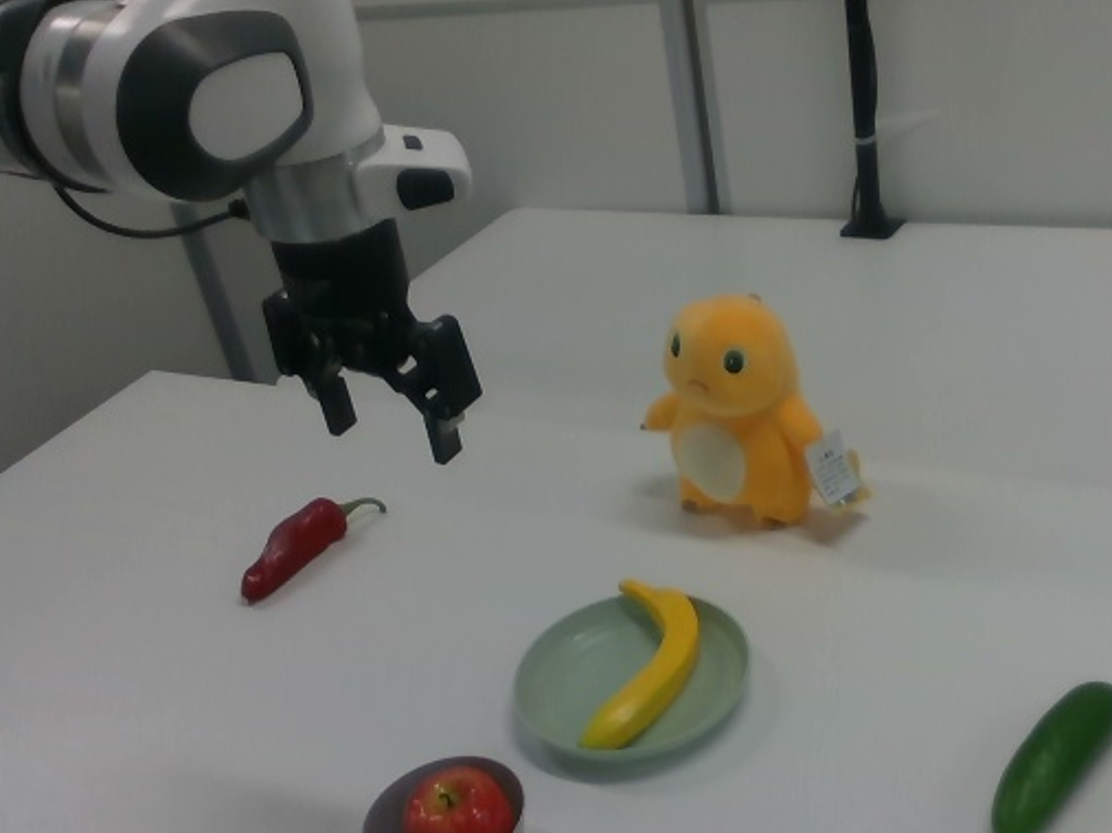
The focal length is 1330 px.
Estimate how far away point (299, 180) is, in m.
0.743
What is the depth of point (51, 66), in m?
0.650
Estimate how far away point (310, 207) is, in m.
0.753
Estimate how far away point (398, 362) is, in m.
0.842
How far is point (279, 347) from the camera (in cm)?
88.4
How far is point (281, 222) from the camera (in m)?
0.761
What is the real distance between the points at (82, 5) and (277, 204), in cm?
13.8
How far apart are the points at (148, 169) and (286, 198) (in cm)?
10.8
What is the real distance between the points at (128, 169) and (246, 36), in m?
0.089
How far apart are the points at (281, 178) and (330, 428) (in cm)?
21.4
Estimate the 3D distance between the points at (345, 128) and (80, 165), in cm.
14.1
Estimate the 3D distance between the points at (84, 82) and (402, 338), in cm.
23.9
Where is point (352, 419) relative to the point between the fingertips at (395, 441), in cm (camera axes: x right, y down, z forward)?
-3.5, -1.6, 2.2
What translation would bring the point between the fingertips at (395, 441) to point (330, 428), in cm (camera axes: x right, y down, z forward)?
-4.7, -0.9, 0.9
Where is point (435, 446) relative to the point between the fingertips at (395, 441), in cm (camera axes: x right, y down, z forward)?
3.4, 0.5, -3.8
